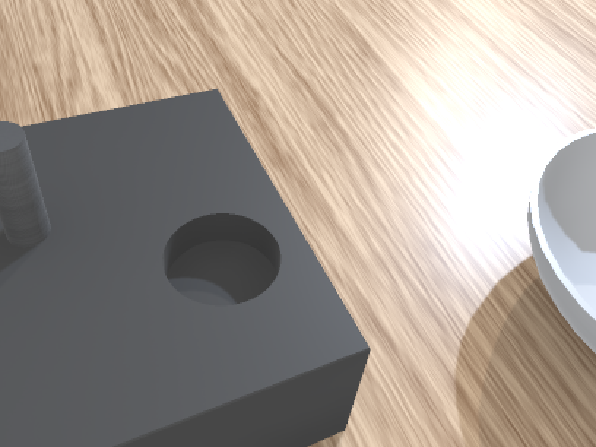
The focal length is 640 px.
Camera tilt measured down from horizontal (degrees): 48
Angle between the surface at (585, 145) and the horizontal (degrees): 75
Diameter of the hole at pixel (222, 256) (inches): 1.5
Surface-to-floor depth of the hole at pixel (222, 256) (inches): 0.6
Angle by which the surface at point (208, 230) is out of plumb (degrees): 0
